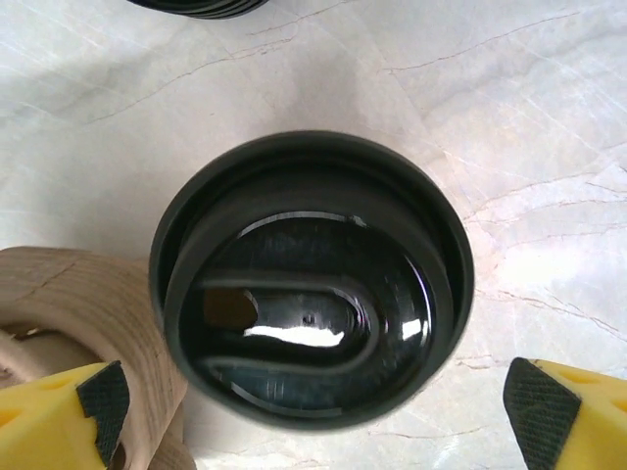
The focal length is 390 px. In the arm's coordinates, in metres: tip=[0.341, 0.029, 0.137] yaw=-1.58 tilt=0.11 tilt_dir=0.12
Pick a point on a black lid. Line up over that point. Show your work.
Black lid: at (312, 284)
Spot straight below the gripper: (315, 360)
Gap right in the image ≈ 0.000 m
Gap up in the image ≈ 0.024 m
Image right, in the arm's axes = (cos(yaw), sin(yaw)) = (cos(-1.58), sin(-1.58)) = (-0.009, -1.000)
Image up, in the arm's axes = (-sin(yaw), cos(yaw)) = (1.000, -0.009)
Move = gap right × image right + gap up × image up = 0.000 × (-0.009, -1.000) + 0.024 × (1.000, -0.009) = (0.024, 0.000) m
Target = tip + move = (0.341, 0.029) + (0.024, 0.000) = (0.365, 0.029) m
Length of the move = √(0.024² + 0.000²) = 0.024 m
Lined up before the move (within 0.02 m)? 0.024 ≥ 0.02, so no
